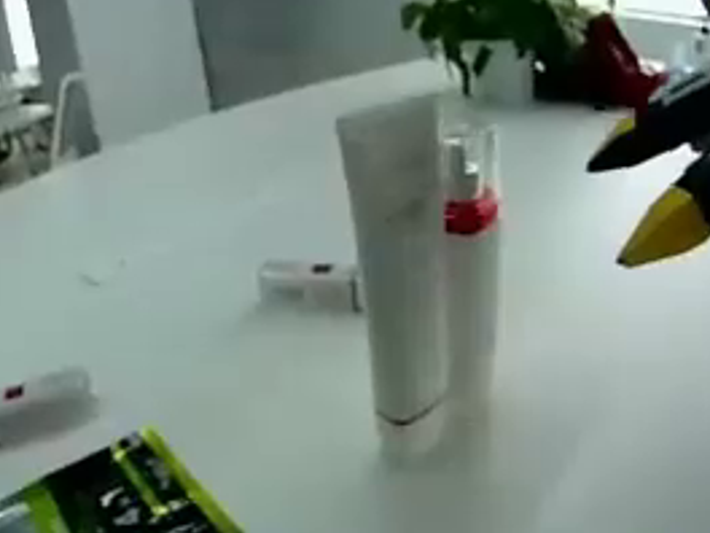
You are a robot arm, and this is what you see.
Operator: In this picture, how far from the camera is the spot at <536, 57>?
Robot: 1057 mm
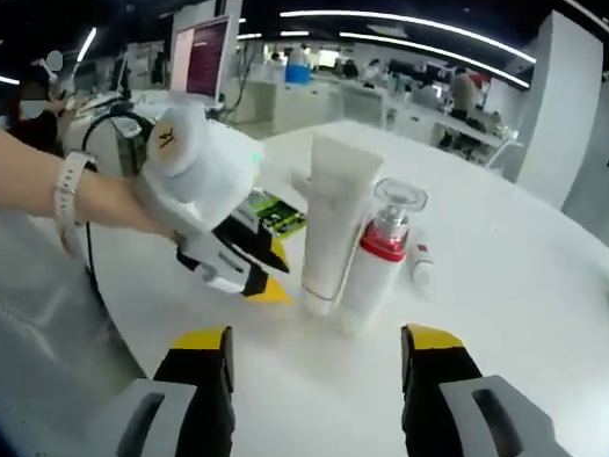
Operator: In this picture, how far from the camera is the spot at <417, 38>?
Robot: 3581 mm
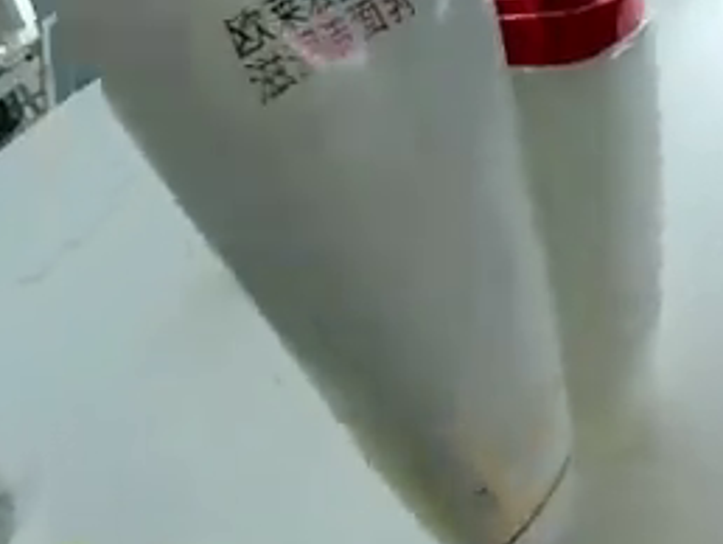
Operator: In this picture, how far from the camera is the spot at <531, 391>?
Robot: 94 mm
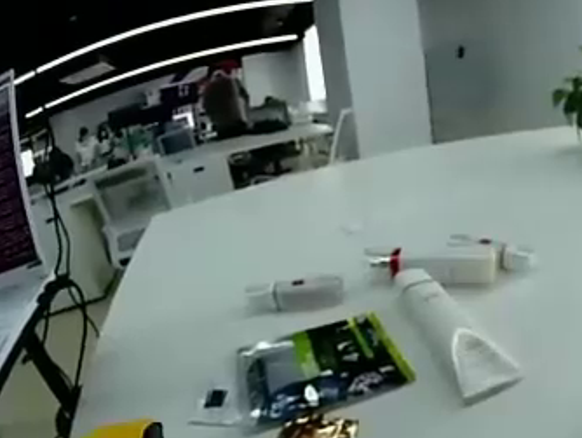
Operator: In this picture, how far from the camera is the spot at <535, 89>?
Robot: 2345 mm
